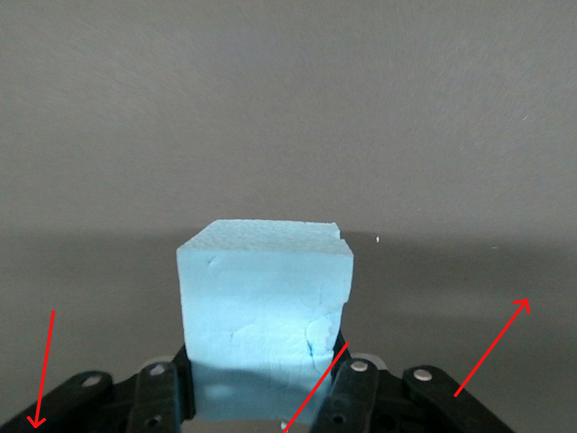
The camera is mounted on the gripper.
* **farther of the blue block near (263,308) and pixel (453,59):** pixel (453,59)
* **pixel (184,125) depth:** 217 millimeters
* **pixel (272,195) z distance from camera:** 223 millimeters
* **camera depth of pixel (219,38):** 207 millimeters
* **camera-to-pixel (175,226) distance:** 227 millimeters
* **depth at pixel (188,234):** 228 millimeters
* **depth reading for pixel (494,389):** 241 millimeters
